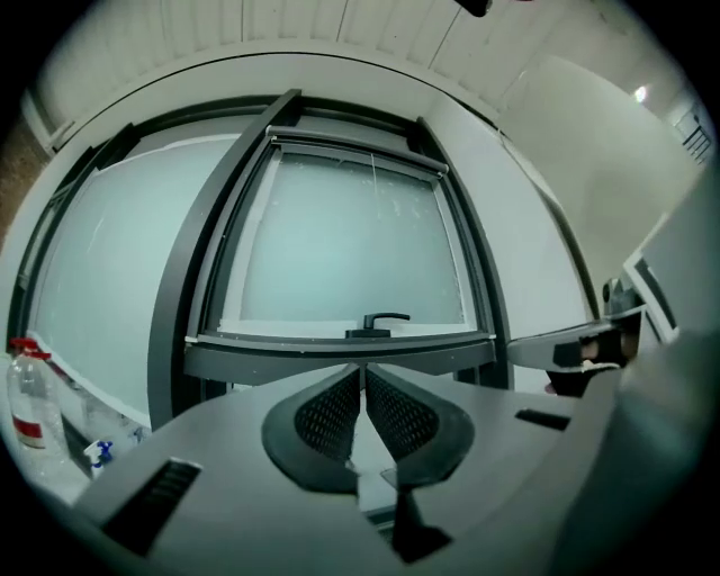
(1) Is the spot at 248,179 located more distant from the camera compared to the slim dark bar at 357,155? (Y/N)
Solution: N
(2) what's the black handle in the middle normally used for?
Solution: it's normally used to open, close and latch a window.
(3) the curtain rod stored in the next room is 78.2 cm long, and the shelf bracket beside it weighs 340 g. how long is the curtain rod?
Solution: the curtain rod is 78.2 cm long.
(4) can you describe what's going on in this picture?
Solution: it's a fisheye view of a gripper in front of a dark-framed window with frosted-looking panes. there's a clear bottle with a red top over on the left, and pale walls and a panelled ceiling around the window.
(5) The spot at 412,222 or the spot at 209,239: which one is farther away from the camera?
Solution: spot at 412,222
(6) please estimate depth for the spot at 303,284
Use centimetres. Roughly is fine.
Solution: 45
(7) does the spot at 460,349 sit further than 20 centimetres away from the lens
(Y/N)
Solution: Y
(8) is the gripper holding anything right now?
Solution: no, there's nothing held between its jaws.
